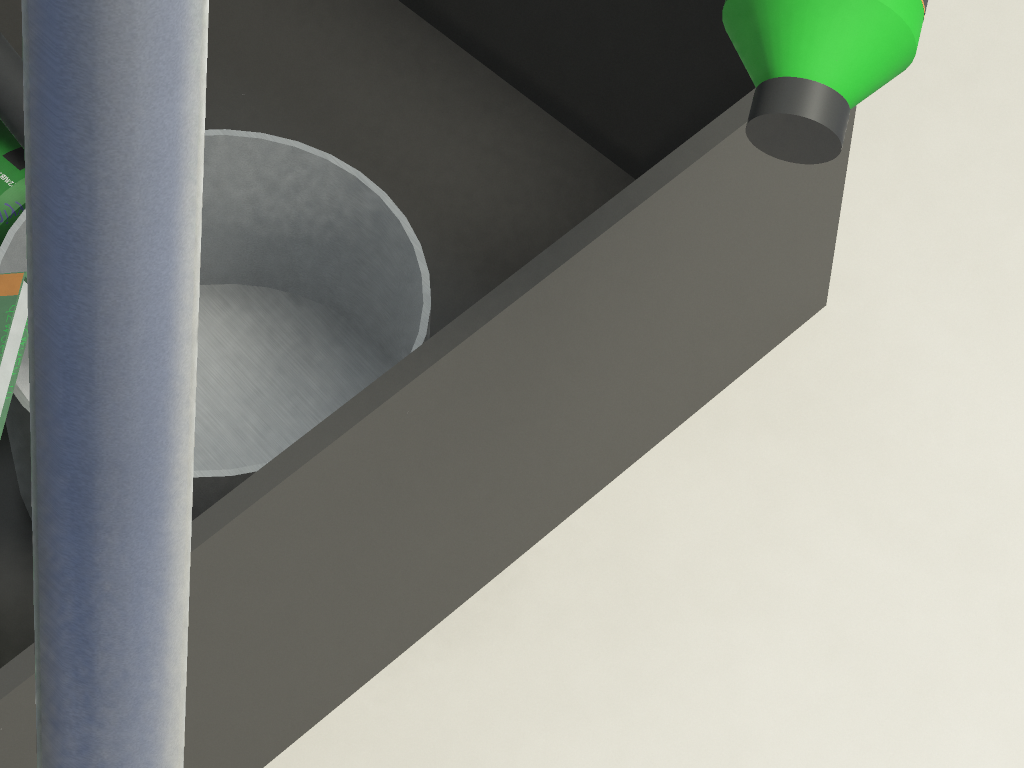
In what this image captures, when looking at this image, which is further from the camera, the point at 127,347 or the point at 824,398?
the point at 824,398

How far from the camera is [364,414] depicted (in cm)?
119.5

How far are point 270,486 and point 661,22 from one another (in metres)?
0.320

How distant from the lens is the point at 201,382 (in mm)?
1403

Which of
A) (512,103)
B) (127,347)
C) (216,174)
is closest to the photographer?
(127,347)

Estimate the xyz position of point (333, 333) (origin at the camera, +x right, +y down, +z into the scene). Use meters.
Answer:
(-0.074, -0.021, 1.420)

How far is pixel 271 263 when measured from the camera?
1.421m

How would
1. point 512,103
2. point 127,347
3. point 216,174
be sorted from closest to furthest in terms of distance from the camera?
point 127,347 → point 216,174 → point 512,103

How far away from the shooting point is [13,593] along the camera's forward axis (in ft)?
4.417

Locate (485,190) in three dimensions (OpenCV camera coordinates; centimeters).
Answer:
(-1.1, -8.3, 147.6)

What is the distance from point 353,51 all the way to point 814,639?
35.8 centimetres

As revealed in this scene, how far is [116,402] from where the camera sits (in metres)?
0.805

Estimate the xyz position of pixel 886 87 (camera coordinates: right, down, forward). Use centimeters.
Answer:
(16.6, -13.1, 152.1)

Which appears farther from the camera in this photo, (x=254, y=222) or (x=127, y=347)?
(x=254, y=222)

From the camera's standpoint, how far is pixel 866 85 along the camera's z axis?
3.459 ft

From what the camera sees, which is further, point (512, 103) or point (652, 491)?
point (512, 103)

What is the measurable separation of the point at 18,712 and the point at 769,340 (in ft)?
1.357

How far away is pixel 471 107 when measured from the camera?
1.505 meters

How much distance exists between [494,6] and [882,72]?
45.1cm

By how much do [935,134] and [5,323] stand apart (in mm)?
452

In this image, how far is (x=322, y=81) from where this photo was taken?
151.2 cm

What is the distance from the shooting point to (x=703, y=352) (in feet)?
4.526

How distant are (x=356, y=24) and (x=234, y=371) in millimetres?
205
